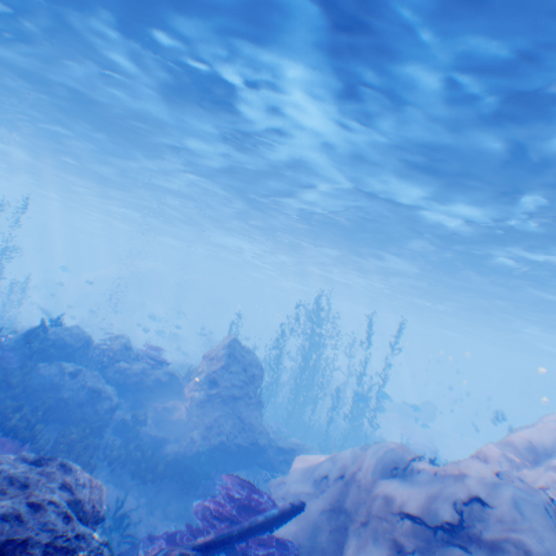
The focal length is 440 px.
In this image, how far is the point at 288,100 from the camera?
14598 millimetres

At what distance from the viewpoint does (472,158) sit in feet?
49.6

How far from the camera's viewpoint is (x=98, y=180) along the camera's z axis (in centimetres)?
3371

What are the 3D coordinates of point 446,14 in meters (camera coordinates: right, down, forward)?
(3.57, -5.69, 9.54)

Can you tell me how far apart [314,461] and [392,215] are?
46.2 feet

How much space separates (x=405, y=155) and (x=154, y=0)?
975 centimetres

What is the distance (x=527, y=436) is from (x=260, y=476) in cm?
805

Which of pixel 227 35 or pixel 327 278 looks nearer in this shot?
pixel 227 35

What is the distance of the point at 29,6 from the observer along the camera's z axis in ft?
43.2

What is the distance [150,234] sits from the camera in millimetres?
53668

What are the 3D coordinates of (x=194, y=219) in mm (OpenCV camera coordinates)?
(-7313, -5135, 37297)

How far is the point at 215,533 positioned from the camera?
6.75 m

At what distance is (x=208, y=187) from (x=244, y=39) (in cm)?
1537

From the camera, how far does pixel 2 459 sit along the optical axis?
5915 mm

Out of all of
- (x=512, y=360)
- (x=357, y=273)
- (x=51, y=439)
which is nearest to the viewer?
(x=51, y=439)

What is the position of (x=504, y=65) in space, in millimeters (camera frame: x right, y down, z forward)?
(5262, -5023, 10602)

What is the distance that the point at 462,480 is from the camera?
7.66 m

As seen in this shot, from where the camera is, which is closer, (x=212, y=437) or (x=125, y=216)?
(x=212, y=437)

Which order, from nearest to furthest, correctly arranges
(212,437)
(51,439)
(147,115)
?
(51,439) → (212,437) → (147,115)

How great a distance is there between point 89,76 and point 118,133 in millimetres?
5447

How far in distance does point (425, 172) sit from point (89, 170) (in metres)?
24.8

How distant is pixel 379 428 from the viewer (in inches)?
1458
